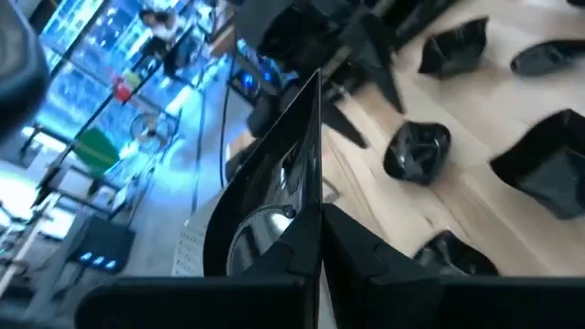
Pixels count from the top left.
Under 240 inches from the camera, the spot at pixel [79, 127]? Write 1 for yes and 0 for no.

1

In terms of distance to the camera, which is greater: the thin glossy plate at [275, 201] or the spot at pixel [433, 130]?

The spot at pixel [433, 130]

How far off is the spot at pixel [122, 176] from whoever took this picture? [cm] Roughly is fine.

399 centimetres

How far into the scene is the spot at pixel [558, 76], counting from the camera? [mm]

331 millimetres

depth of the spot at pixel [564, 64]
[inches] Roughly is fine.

13 inches

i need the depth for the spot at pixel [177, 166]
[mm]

3513 millimetres

